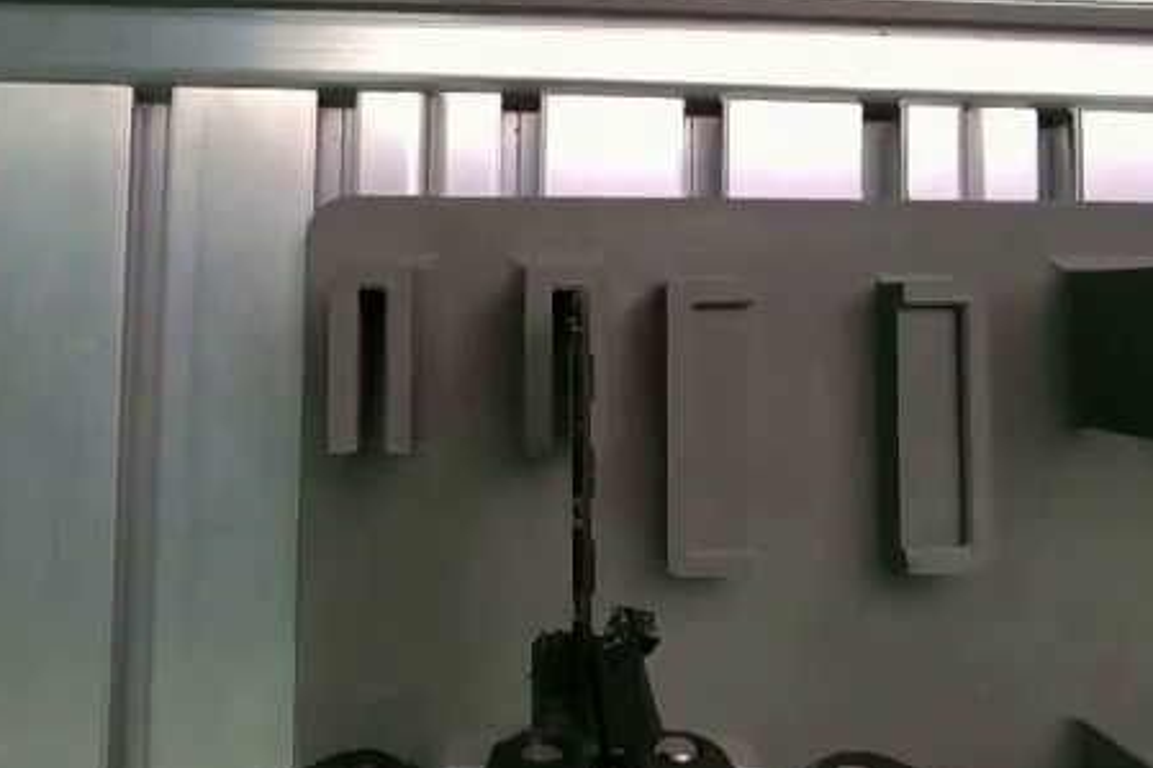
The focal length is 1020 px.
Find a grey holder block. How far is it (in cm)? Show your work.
Pixel: (936, 319)
Edge pixels: (932, 277), (938, 573)
Apparent size = sqrt((938 - 932)**2 + (573 - 277)**2) = 296 px
Actual size ~ 5.8 cm
Distance = focal length * actual size / apparent size = 1020 * 5.8 / 296 = 20.0 cm
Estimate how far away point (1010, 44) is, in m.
0.23
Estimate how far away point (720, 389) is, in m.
0.20
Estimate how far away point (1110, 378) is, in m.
0.20
